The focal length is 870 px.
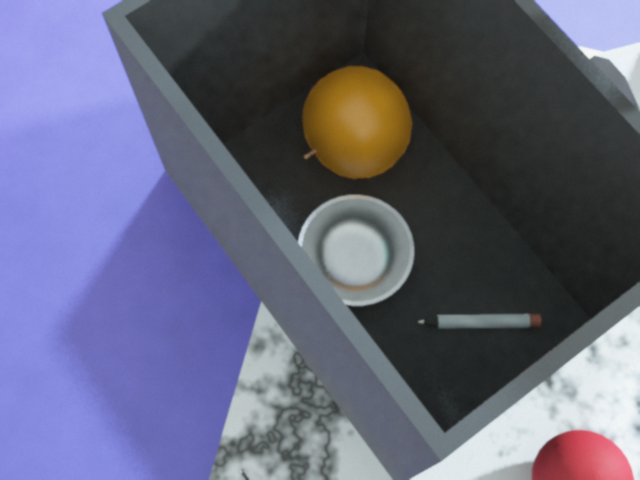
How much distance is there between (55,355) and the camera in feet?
2.104

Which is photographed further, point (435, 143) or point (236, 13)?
point (435, 143)

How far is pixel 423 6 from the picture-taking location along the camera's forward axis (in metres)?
0.583

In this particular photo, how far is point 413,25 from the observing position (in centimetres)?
61.3

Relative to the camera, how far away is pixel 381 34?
0.669 meters

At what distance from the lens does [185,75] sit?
57.3 cm

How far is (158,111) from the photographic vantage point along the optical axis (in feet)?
1.706

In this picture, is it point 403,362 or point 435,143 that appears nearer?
point 403,362

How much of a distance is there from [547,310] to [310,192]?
0.202 metres

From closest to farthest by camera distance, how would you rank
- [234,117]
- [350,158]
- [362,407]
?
1. [362,407]
2. [350,158]
3. [234,117]

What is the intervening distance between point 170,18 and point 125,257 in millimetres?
221

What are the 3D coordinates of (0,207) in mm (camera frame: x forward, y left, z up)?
(678, 250, 25)

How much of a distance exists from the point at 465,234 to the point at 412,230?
0.135 ft

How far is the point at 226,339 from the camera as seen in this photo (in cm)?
64.6

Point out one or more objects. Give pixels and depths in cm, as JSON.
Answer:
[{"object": "pen", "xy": [485, 321], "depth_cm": 63.9}]

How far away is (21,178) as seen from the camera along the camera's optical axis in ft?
2.252

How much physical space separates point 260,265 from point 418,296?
0.163 metres

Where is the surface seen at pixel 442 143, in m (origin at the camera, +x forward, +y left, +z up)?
(0.693, -0.098, 0.077)
